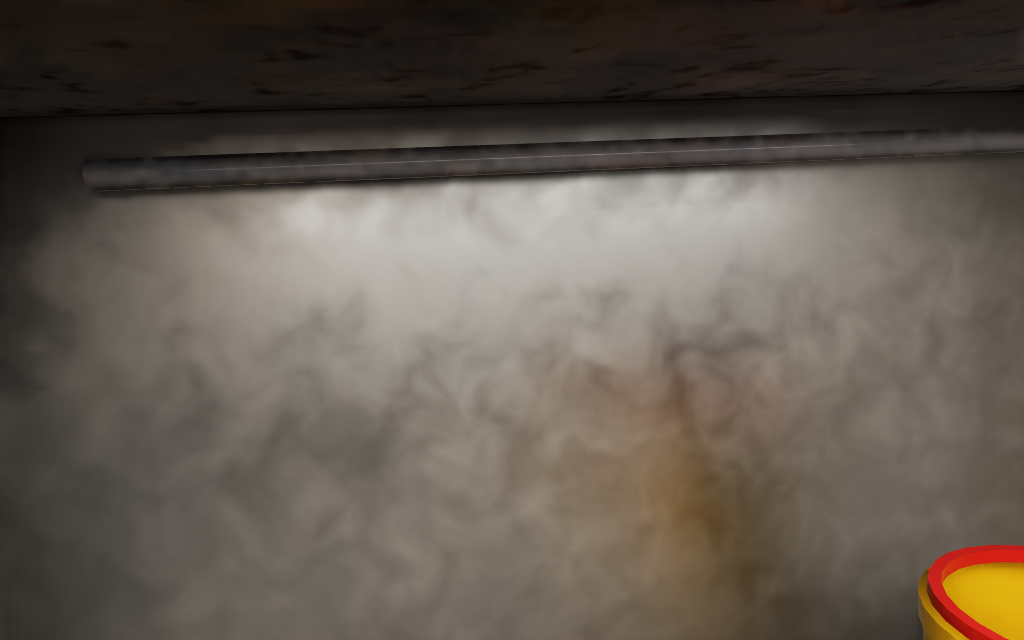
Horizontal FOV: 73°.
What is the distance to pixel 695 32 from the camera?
384 mm

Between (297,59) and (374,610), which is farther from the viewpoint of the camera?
(374,610)

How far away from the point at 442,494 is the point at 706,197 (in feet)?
1.185

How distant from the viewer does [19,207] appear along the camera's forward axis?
54.0cm

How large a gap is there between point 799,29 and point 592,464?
40.5cm

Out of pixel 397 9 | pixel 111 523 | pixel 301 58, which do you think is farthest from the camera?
pixel 111 523

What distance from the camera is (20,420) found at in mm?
562

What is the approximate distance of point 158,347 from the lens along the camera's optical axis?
57.2cm

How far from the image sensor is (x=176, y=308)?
0.570 metres

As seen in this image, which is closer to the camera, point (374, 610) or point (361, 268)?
point (361, 268)

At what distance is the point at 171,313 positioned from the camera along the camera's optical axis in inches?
22.43

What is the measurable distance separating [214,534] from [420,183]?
1.152 feet

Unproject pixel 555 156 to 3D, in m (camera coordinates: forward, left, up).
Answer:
(0.557, -0.035, 0.131)

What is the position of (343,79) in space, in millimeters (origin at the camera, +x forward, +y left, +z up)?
(462, 112, 160)

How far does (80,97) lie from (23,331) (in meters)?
0.202

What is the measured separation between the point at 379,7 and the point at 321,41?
67 millimetres

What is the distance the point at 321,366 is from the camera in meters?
0.596

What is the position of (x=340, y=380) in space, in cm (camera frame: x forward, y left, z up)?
(60.0, 14.8, -5.2)

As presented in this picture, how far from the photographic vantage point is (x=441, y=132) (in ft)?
1.920

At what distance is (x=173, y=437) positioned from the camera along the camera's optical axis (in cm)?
58.4

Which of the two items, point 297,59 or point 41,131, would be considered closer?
point 297,59

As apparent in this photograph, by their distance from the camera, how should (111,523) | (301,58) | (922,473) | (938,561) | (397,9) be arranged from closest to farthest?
(397,9) → (301,58) → (938,561) → (111,523) → (922,473)

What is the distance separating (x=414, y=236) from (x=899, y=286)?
47.1cm
